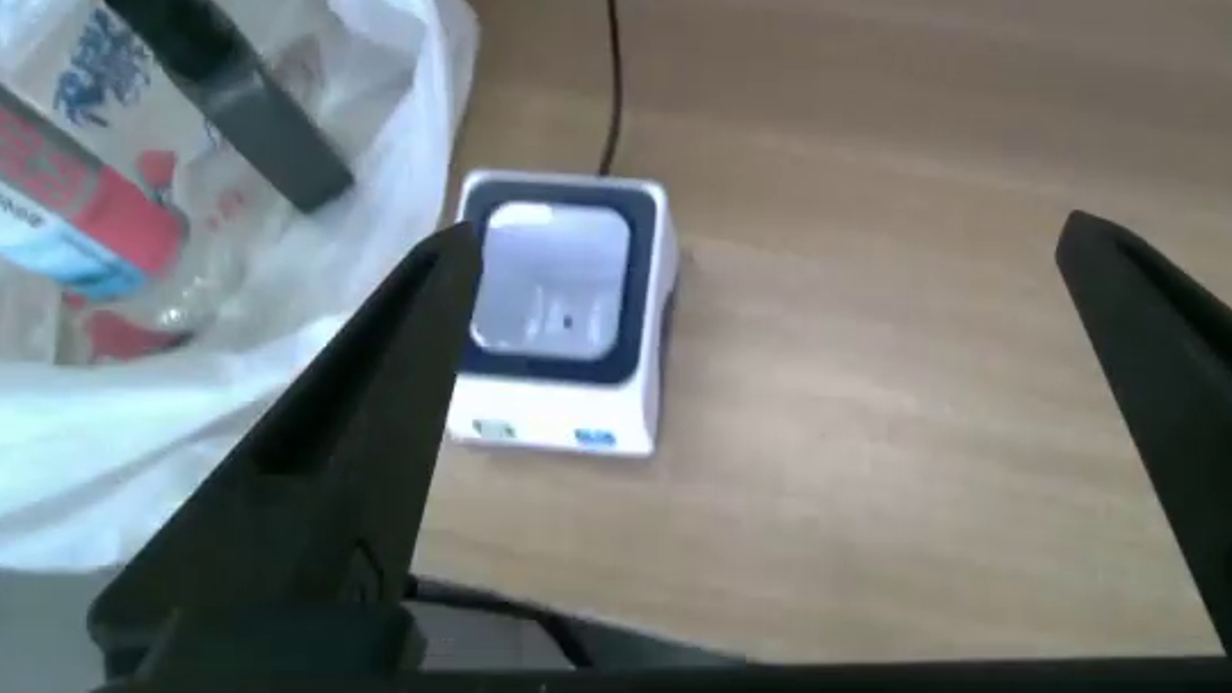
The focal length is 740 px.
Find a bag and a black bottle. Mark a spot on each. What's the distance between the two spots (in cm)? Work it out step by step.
Bag: at (108, 434), depth ~ 31.5 cm
Black bottle: at (199, 46), depth ~ 33.1 cm
Difference across the image ~ 17.4 cm
Depth difference = 33.1 - 31.5 = 1.6 cm
Distance = sqrt(difference across the image**2 + depth difference**2) = sqrt(17.4**2 + 1.6**2) = 17.5 cm
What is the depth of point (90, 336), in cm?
36.7
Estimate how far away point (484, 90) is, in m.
0.45
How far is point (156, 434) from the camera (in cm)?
32.6
